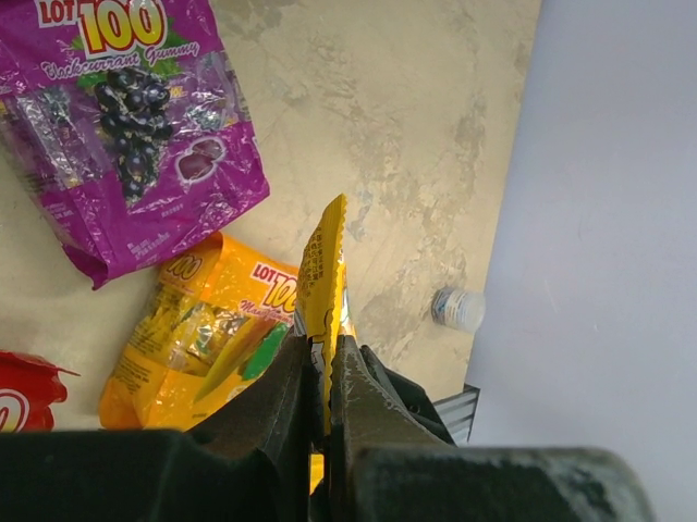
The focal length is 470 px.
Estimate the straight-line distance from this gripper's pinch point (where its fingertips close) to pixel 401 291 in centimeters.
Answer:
46.2

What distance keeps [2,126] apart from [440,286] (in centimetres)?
55.1

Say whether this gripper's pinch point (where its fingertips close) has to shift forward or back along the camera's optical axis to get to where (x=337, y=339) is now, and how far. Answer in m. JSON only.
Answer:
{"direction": "back", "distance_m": 0.026}

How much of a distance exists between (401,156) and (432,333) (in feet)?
0.900

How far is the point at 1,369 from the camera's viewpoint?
24.0 cm

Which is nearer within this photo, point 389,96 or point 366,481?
point 366,481

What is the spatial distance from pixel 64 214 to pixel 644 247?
0.713 meters

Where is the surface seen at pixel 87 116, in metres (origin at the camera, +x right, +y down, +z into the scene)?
(-0.142, -0.078, 0.253)

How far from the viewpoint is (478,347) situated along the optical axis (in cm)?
82.9

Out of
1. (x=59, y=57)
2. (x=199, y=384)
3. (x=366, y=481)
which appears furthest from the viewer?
(x=199, y=384)

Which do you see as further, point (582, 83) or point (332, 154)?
point (582, 83)

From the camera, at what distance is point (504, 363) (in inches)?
31.32

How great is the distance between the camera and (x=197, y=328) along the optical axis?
0.323m

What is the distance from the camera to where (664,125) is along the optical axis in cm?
66.1

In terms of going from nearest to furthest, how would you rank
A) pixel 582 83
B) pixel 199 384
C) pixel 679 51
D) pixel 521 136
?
pixel 199 384, pixel 679 51, pixel 582 83, pixel 521 136

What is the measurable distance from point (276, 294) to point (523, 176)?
23.02 inches

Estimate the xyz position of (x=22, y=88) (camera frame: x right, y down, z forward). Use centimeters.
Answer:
(-15.8, -8.4, 22.5)

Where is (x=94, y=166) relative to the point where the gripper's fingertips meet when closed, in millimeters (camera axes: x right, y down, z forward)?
(-131, -78, 106)

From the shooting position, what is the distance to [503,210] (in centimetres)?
81.5

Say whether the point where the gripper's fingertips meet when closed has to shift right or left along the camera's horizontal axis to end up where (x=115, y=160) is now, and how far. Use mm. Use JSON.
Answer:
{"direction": "left", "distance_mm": 127}

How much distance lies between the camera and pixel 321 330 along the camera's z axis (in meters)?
0.123

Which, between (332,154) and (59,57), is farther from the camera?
(332,154)

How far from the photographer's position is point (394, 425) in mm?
78

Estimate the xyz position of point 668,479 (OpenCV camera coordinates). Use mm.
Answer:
(438, 299, 631)

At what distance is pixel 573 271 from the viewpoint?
731 mm

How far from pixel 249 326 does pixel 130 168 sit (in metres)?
0.139

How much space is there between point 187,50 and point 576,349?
0.682 meters
